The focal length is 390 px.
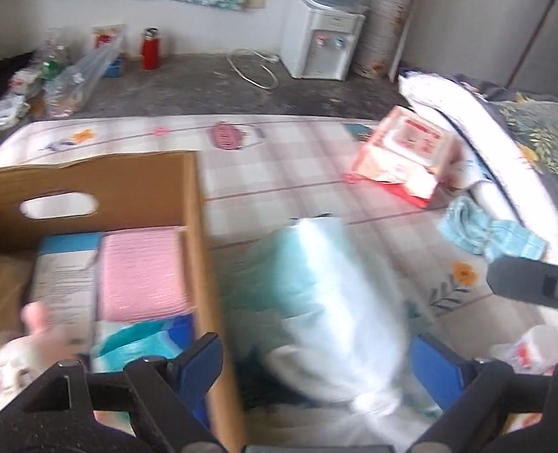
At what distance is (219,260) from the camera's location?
410 mm

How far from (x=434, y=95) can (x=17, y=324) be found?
0.694 meters

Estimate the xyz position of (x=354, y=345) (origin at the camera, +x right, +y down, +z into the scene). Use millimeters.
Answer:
(49, 79, 249)

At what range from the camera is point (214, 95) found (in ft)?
5.021

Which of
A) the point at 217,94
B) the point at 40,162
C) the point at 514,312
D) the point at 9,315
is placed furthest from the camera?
the point at 217,94

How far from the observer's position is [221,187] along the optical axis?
0.484m

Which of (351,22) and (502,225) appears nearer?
(502,225)

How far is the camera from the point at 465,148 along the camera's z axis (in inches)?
23.05

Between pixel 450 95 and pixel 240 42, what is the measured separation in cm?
142.9

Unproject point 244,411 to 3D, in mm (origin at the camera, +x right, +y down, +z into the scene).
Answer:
(-26, 127, 248)

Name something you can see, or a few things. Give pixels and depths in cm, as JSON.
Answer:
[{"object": "pink-and-white plush doll", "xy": [15, 362], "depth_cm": 21.8}, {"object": "pink wipes pack", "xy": [410, 150], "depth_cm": 50.2}, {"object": "cardboard box", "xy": [205, 259], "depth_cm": 26.2}, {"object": "bed", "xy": [293, 165], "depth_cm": 53.0}]

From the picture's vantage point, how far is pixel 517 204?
48.5cm

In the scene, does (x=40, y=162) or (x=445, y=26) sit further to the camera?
(x=445, y=26)

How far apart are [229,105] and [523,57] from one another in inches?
76.08

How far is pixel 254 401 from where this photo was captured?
0.249 m

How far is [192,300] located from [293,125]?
14.20 inches

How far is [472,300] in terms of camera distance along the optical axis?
41.7cm

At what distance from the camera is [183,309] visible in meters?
0.321
